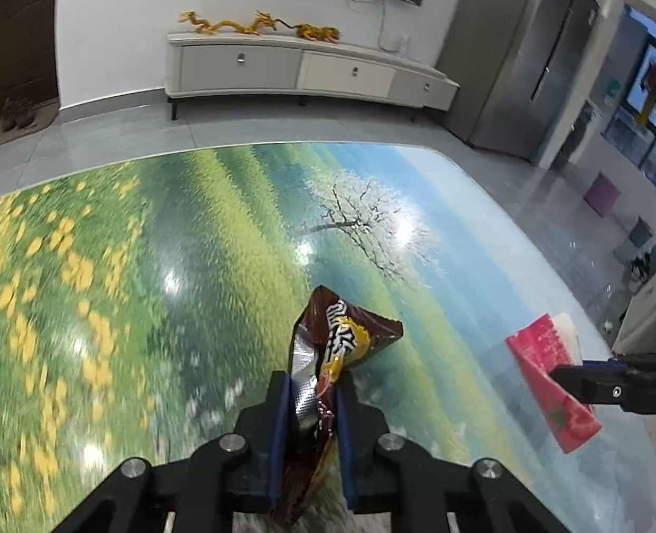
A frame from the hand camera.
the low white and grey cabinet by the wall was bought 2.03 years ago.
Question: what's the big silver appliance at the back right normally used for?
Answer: it's used to keep food and drinks cold.

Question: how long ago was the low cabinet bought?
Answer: 2.03 years ago

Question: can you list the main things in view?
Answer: printed table, snack wrapper, pink packet, black grippers, low cabinet, golden dragon figurines, fridge

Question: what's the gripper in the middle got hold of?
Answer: a brown snack wrapper

Question: Tell me how far into the scene the spot at pixel [53, 283] sits, measured from the camera. Use millimetres. Answer in a sentence.
Answer: By my estimate, the spot at pixel [53, 283] is 144 mm from the camera.

